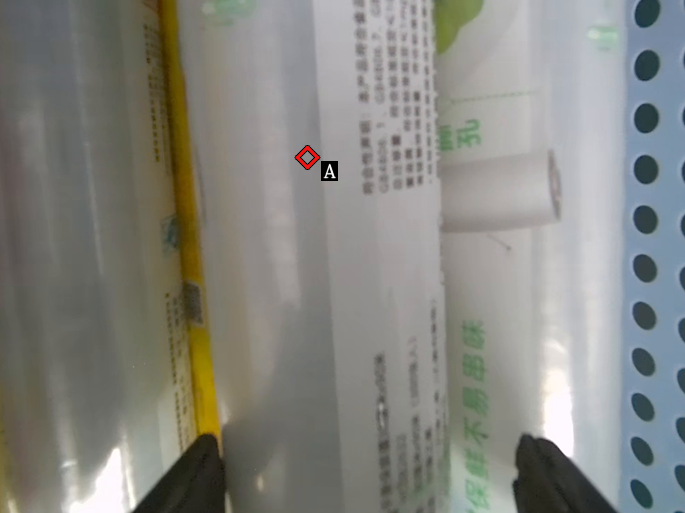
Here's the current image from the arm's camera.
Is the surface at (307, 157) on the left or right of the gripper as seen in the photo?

left

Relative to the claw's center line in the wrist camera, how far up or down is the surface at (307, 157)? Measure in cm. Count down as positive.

-6.1

